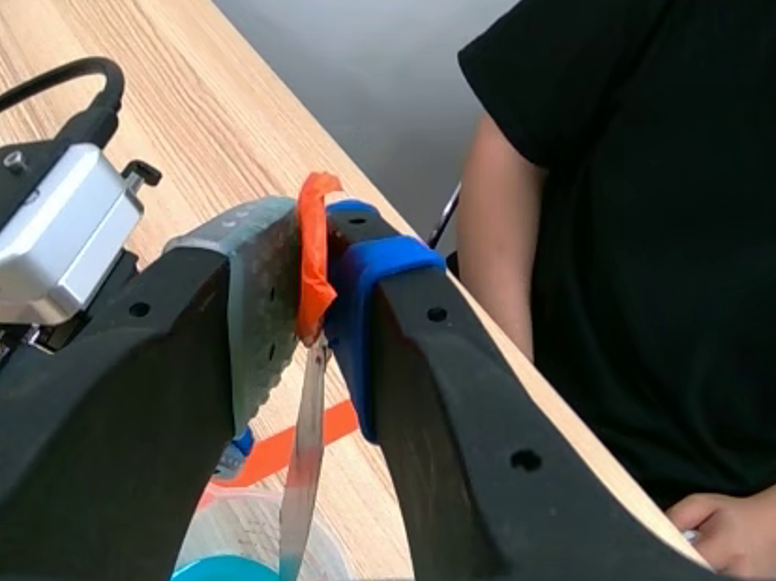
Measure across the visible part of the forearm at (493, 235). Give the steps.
True size ~ 7.9 cm
Opposite edges: (457, 234), (536, 238)
Size in pixels = sqrt((536 - 457)**2 + (238 - 234)**2) = 79 px
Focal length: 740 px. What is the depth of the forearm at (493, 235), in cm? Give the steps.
Depth = focal length * true size / size in pixels = 740 * 7.9 / 79 = 74.0 cm
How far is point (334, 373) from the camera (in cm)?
47.3
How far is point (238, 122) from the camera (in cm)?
62.7
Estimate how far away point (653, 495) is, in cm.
68.1
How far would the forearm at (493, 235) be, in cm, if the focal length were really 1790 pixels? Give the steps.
Depth = focal length * true size / size in pixels = 1790 * 7.9 / 79 = 179.0 cm
